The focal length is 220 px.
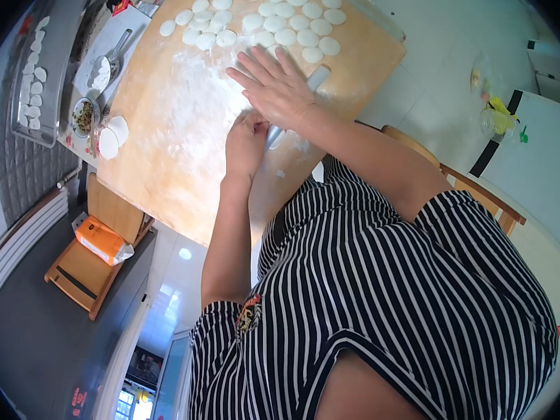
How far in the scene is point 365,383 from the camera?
113mm

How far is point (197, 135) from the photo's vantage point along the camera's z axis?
421 millimetres

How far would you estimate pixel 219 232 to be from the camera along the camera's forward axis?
33.3 cm

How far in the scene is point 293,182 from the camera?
475 millimetres

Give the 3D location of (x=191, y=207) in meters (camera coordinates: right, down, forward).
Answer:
(-0.224, -0.008, 0.511)

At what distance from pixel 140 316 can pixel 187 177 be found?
219.8 cm

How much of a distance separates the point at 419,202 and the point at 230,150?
294 millimetres

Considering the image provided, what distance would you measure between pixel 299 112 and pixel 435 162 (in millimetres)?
820

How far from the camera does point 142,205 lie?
510 mm

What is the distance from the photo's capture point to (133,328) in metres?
1.58

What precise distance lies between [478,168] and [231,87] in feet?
6.12

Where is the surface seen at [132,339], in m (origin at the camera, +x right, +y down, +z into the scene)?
(-1.520, 1.303, 1.503)

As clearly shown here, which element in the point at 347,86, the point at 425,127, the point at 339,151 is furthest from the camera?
the point at 425,127

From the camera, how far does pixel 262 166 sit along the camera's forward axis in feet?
1.52

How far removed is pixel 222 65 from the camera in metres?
0.35

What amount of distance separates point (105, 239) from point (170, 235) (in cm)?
68.7

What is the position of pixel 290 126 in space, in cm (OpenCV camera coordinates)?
(1.8, -14.7, 35.7)

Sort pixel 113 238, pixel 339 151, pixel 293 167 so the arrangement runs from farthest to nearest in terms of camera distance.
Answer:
1. pixel 113 238
2. pixel 293 167
3. pixel 339 151

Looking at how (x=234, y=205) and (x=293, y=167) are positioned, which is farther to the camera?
(x=293, y=167)

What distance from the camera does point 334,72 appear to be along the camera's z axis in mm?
354

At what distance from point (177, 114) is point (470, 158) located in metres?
1.90

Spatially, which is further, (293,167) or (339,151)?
(293,167)
